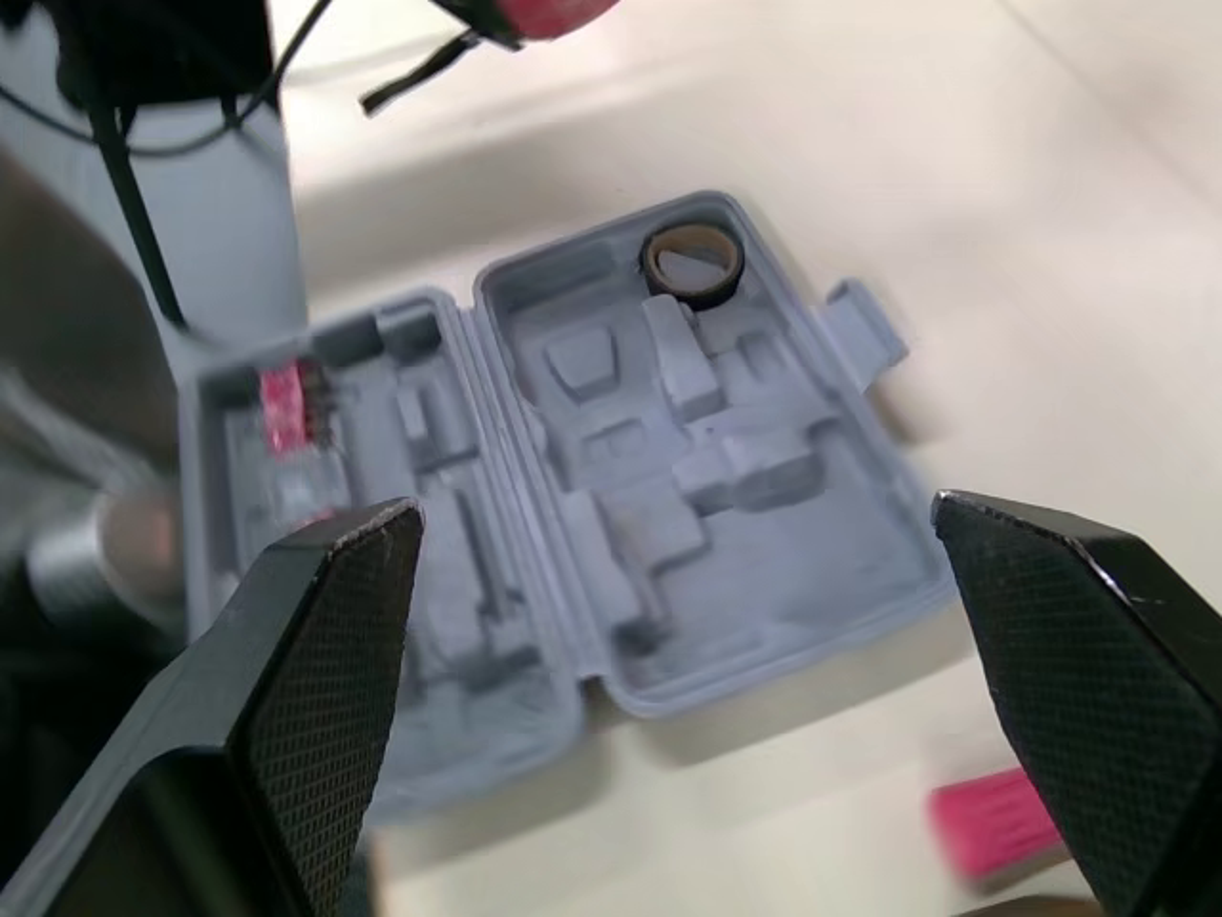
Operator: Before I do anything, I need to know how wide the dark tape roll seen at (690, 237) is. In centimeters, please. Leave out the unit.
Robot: 4.5
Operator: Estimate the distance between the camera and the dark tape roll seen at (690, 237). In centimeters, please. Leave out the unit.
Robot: 32.4
